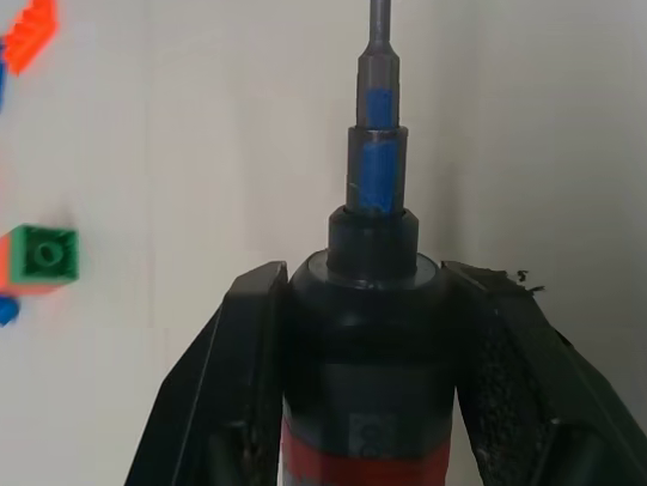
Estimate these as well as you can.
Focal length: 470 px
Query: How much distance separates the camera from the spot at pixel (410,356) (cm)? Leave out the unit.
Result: 7.6
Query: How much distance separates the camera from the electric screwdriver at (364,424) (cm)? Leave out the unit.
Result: 7.8
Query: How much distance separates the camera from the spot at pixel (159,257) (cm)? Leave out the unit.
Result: 22.6
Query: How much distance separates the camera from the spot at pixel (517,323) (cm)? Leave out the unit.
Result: 7.0
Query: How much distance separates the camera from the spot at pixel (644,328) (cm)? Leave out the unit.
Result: 10.9
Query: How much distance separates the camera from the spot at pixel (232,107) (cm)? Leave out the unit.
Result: 20.3
